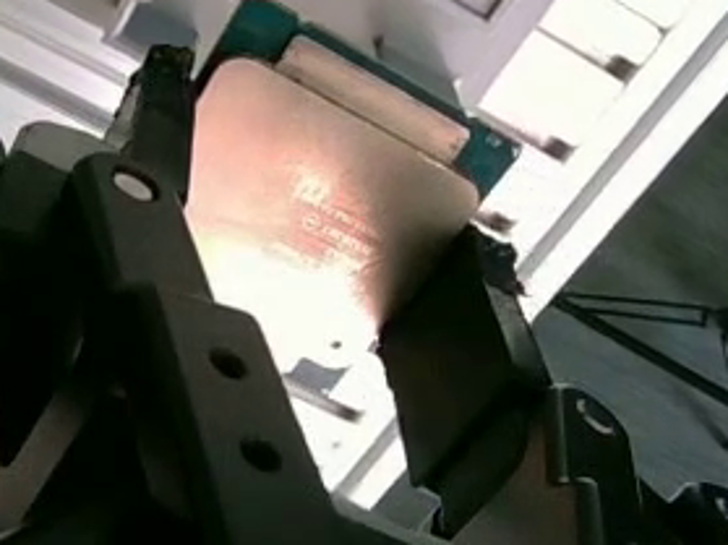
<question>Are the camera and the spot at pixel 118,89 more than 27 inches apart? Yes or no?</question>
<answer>No.</answer>
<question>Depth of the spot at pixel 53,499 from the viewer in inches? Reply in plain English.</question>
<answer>In camera coordinates, the spot at pixel 53,499 has a depth of 3.5 inches.</answer>
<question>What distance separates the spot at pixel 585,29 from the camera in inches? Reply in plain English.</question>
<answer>In this image, the depth of the spot at pixel 585,29 is roughly 15.9 inches.</answer>
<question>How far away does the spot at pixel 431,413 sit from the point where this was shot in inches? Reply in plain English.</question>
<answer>The photo places the spot at pixel 431,413 at a depth of 5.6 inches.</answer>
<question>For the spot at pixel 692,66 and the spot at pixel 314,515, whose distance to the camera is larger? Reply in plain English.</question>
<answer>Of the spot at pixel 692,66 and the spot at pixel 314,515, the camera is farther from the spot at pixel 692,66.</answer>
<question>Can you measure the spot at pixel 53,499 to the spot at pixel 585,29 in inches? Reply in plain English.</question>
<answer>As the crow flies, the spot at pixel 53,499 to the spot at pixel 585,29 is 13.9 inches.</answer>
